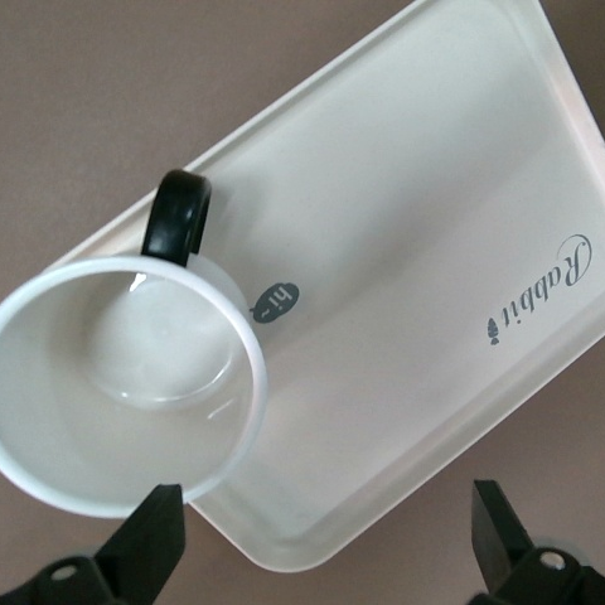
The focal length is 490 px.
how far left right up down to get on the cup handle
left: 5.5 centimetres and up: 9.3 centimetres
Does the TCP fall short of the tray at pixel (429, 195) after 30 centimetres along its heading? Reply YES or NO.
NO
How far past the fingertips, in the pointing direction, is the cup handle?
1.6 centimetres
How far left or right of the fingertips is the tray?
right: 4.8 centimetres
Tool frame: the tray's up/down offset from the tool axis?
up: 11.5 centimetres
